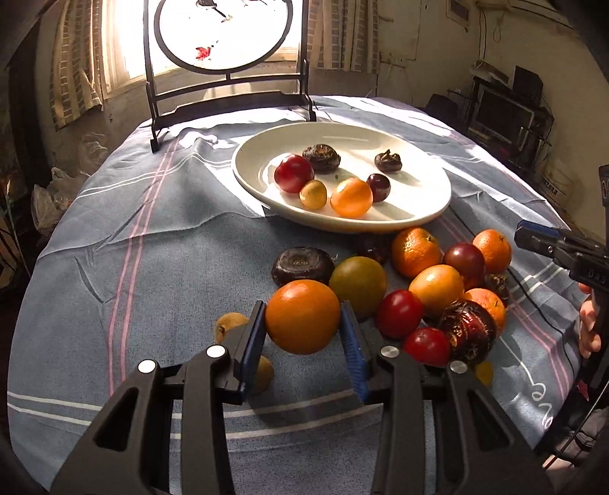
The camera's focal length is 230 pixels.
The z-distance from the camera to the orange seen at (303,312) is 4 inches.
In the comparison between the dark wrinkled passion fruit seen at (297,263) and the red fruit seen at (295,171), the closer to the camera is the dark wrinkled passion fruit.
